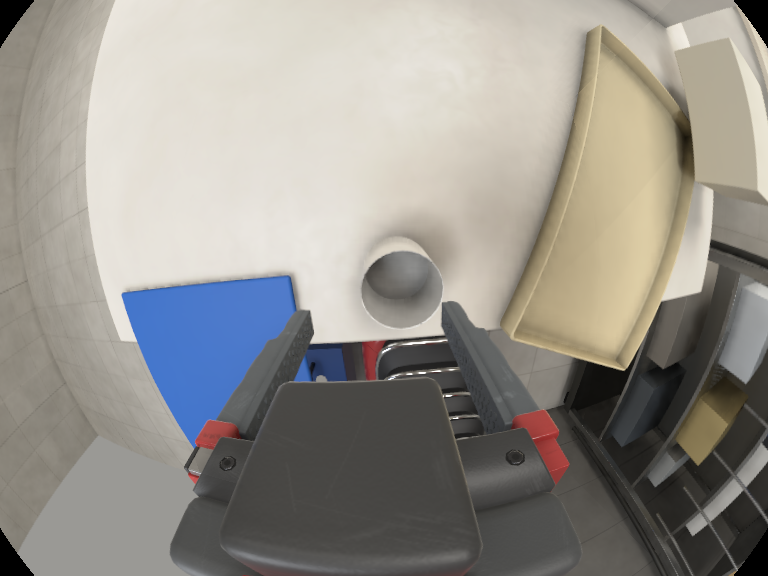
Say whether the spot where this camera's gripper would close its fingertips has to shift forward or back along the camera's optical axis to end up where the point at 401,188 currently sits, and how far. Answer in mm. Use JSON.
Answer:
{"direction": "forward", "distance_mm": 93}

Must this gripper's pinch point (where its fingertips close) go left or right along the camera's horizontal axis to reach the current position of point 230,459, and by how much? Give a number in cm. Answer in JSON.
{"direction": "left", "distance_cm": 3.2}

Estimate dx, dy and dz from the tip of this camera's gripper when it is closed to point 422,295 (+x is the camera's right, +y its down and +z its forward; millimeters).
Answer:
(44, -11, 108)

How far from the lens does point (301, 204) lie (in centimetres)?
26.2

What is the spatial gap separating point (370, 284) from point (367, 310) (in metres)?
0.066

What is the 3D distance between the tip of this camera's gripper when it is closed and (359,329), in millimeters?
146

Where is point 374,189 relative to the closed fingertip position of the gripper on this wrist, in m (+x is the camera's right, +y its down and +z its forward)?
(-0.005, -0.117, 0.092)

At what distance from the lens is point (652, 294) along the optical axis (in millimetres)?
295

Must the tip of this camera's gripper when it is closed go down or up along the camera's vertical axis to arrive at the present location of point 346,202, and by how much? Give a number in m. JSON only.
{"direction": "up", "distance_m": 0.105}

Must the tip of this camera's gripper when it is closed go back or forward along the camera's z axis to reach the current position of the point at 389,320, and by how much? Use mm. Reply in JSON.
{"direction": "forward", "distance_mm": 76}

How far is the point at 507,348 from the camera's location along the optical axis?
4.059 feet

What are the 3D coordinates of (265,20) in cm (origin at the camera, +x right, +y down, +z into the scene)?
(-13.7, -30.9, 18.4)

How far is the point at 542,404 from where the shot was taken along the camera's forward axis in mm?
1392

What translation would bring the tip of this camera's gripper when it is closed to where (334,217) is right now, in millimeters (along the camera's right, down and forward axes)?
(-45, -90, 100)

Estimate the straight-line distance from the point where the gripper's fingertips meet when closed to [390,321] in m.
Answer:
0.076

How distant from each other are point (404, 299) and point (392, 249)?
0.089 m

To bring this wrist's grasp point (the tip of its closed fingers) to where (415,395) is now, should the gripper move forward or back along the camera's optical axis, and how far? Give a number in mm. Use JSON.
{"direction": "back", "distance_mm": 124}

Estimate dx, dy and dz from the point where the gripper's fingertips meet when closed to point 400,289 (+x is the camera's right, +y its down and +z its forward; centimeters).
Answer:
(2.2, -1.7, 12.5)

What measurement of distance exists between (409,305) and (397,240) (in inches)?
2.64

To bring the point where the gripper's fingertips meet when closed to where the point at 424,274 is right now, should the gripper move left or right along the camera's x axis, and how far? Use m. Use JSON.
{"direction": "right", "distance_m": 0.048}
